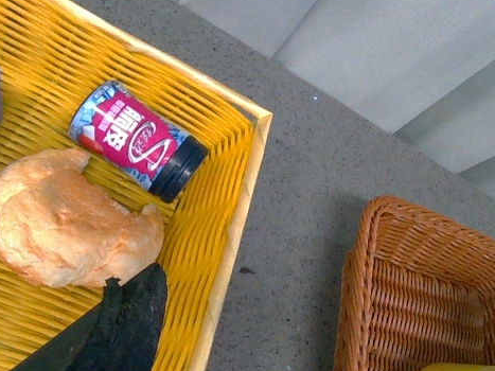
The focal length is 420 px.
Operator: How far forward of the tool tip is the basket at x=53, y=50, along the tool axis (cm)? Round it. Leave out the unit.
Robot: 21
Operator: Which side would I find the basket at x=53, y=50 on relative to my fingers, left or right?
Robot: left
